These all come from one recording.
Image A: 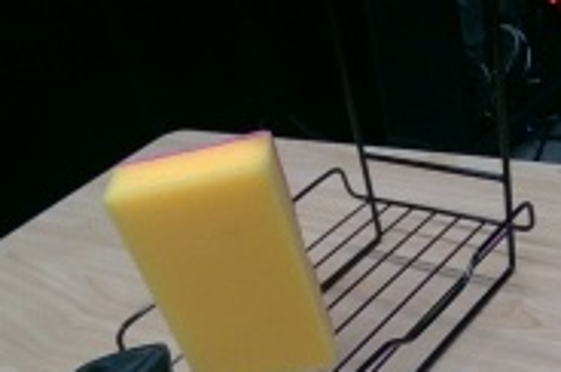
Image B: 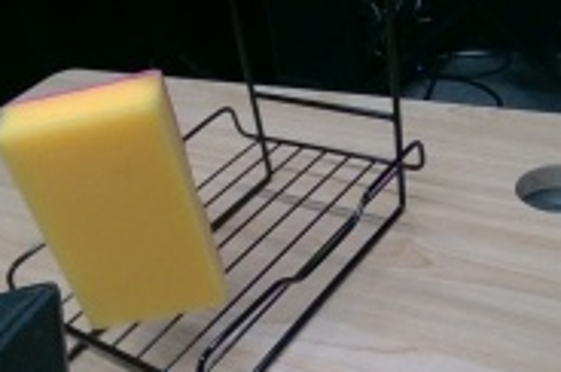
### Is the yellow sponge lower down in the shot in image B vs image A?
no

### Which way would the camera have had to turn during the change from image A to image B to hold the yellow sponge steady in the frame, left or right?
left

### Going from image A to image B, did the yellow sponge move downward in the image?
no

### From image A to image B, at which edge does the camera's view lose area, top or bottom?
top

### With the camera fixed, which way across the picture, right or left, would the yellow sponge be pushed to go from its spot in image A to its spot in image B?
left

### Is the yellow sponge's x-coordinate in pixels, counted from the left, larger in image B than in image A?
no

